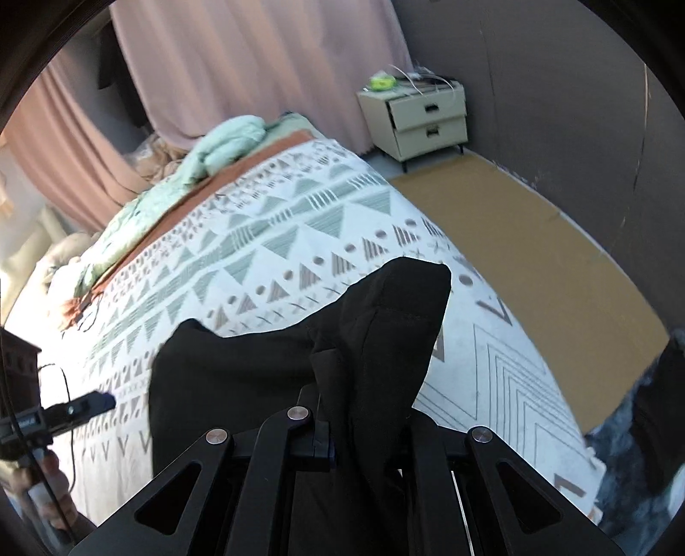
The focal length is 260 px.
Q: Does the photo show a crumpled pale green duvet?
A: Yes
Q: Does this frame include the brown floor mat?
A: Yes
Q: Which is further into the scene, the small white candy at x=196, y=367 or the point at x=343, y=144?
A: Can't see any small white candy
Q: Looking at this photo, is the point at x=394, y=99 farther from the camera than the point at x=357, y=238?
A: Yes
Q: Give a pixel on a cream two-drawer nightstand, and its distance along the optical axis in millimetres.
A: x=423, y=119, 1001 mm
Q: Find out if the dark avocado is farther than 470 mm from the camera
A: Can't see any dark avocado
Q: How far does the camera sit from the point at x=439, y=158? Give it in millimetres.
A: 1209
